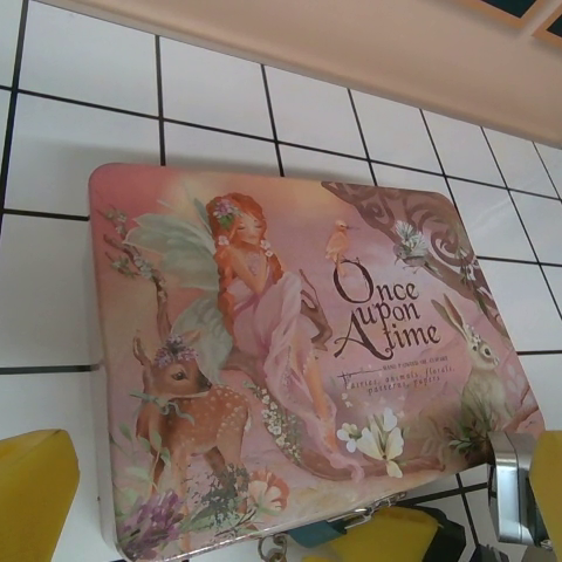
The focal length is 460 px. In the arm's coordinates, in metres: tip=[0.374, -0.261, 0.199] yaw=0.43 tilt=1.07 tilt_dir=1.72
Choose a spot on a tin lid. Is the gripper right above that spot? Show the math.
Tin lid: at (276, 294)
Going straight down, the gripper lands at: (178, 500)
Error right in the picture ≈ 0.036 m
Error up in the picture ≈ 0.097 m
Picture right, in the arm's axes = (cos(yaw), sin(yaw)) = (cos(0.43), sin(0.43)) = (0.909, 0.417)
Picture up, in the arm's axes = (-sin(yaw), cos(yaw)) = (-0.417, 0.909)
Move = error right × picture right + error up × picture up = 0.036 × (0.909, 0.417) + 0.097 × (-0.417, 0.909) = (-0.008, 0.103) m
Goal = tip + move = (0.374, -0.261) + (-0.008, 0.103) = (0.366, -0.158) m
Length of the move = √((-0.008)² + 0.103²) = 0.103 m
Lined up (within 0.02 m)? 0.103 ≥ 0.02, so no
